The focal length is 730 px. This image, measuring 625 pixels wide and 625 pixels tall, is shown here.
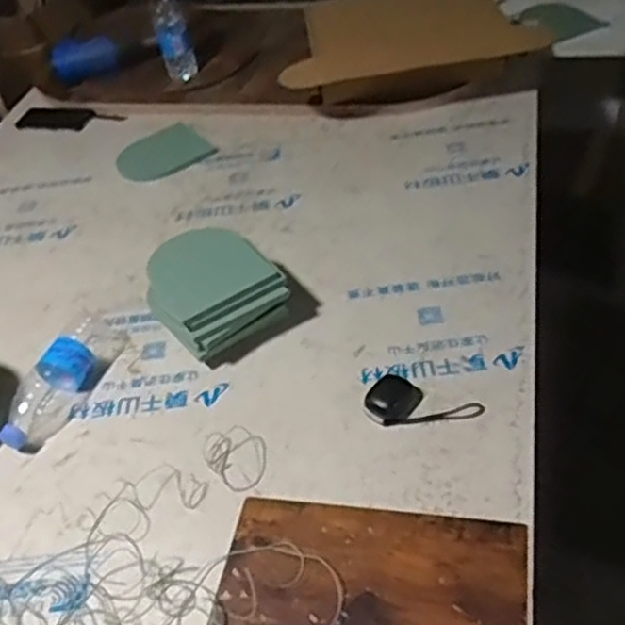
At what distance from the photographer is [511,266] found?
1.087 meters

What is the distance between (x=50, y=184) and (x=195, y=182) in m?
0.294

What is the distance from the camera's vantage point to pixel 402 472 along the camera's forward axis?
86.2 cm

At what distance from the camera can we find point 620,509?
59.66 inches

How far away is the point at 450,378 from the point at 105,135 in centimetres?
95.3

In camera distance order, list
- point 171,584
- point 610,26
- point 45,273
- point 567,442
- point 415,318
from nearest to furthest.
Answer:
point 171,584
point 415,318
point 45,273
point 567,442
point 610,26

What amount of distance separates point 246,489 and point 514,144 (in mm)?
820

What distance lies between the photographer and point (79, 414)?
0.997m

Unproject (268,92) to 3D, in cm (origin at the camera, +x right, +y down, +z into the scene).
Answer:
(-9.3, -46.4, 155.9)

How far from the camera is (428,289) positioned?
1.079 meters

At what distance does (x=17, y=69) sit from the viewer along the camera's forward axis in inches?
66.36

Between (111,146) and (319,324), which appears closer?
(319,324)

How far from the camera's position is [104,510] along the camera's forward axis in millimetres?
870

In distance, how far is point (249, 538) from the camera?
2.684 feet

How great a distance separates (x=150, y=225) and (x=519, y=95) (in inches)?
30.08

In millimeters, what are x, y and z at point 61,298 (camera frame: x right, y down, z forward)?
(-399, -22, 1171)

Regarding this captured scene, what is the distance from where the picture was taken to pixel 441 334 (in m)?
1.013

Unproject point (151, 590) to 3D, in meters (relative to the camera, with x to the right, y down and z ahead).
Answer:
(-0.175, 0.302, 0.785)

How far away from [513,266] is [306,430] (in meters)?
0.411

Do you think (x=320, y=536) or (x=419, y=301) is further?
(x=419, y=301)

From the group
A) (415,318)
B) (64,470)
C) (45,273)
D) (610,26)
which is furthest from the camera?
(610,26)

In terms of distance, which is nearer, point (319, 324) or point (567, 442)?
point (319, 324)

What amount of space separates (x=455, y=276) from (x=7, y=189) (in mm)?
874
